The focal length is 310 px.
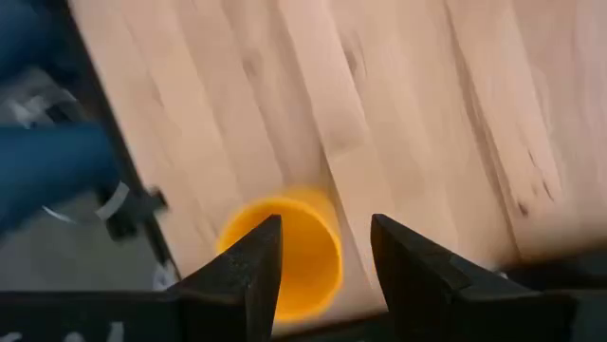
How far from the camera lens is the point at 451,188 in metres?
0.276

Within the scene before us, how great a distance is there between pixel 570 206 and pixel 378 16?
23.4 centimetres

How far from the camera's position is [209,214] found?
32.1 cm

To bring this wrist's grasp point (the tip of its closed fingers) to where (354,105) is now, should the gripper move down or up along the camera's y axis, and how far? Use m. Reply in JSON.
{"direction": "up", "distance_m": 0.079}

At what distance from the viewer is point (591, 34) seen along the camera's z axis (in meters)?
0.241

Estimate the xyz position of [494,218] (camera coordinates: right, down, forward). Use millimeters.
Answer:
(174, 42, 273)

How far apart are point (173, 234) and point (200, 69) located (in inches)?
6.92

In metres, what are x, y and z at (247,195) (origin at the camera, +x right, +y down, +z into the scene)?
(-0.056, 0.023, 0.311)

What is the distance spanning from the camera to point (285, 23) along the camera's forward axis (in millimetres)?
280

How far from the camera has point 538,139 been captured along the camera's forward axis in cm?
25.8

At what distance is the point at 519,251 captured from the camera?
10.77 inches

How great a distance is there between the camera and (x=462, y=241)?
281 millimetres

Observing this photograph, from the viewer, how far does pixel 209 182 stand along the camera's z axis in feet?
1.036

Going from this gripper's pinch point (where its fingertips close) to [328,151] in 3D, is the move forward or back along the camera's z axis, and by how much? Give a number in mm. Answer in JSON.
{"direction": "forward", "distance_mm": 181}

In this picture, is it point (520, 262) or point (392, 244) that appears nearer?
point (392, 244)

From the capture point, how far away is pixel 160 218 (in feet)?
1.083

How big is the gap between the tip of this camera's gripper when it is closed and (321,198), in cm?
17.3

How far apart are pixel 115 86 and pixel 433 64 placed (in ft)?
1.040

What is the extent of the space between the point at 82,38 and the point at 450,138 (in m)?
0.383

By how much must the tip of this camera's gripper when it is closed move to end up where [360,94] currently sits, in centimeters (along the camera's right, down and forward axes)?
(4.3, -8.9, 16.8)

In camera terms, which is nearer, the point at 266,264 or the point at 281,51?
the point at 266,264

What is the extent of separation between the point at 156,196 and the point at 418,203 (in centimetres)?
26.4

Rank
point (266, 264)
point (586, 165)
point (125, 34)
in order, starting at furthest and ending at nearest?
1. point (125, 34)
2. point (586, 165)
3. point (266, 264)

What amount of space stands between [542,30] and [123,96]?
1.284 ft

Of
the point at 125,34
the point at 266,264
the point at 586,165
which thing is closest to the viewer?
the point at 266,264

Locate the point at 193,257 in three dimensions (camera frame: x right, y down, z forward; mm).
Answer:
(-119, 93, 332)

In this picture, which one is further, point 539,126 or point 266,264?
point 539,126
